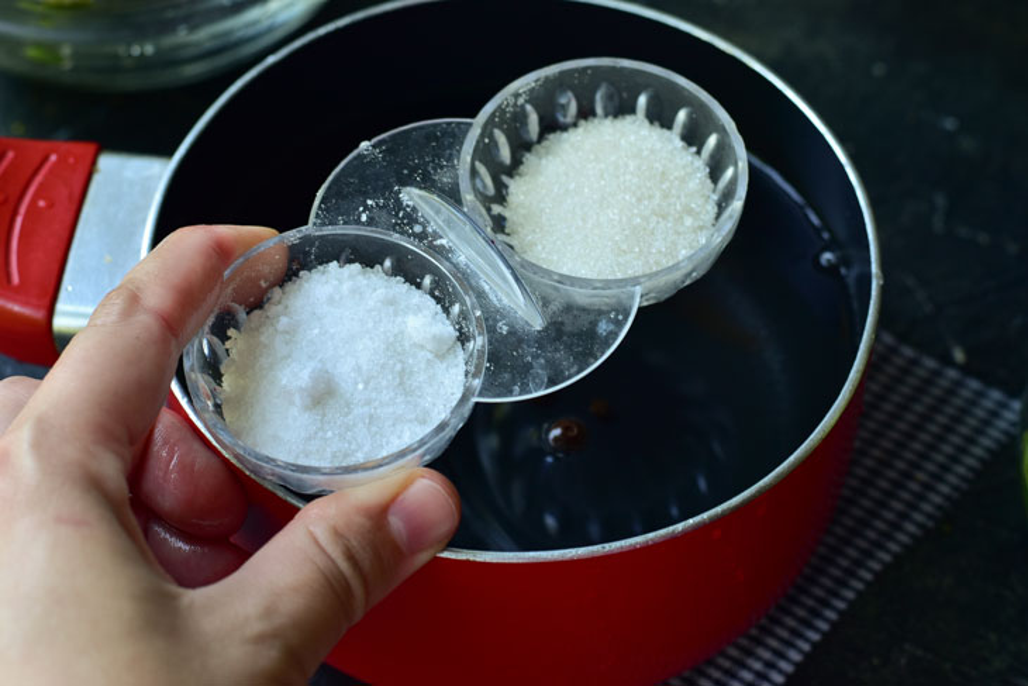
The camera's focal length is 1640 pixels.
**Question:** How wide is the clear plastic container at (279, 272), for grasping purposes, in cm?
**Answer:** 5.5 cm

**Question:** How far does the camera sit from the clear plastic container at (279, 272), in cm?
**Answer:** 31.1 cm

